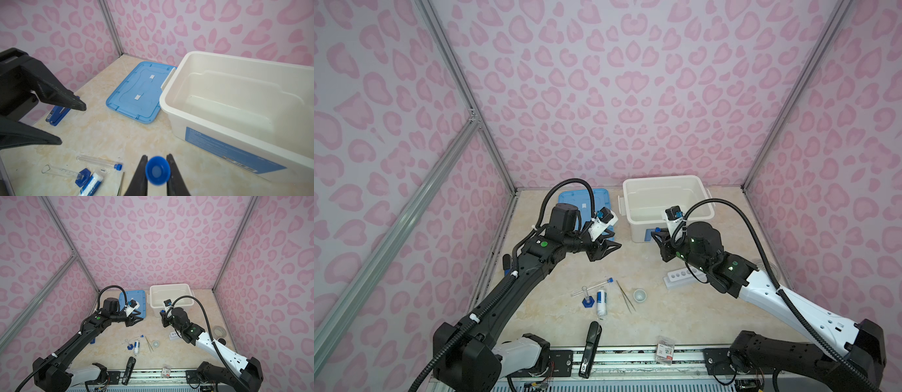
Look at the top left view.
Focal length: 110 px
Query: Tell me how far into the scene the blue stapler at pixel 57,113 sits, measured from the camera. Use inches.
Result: 18.3 inches.
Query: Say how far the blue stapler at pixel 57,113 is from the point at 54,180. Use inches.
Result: 9.7 inches.
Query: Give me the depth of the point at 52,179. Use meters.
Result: 0.338 meters.
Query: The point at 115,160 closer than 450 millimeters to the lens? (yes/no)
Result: Yes.
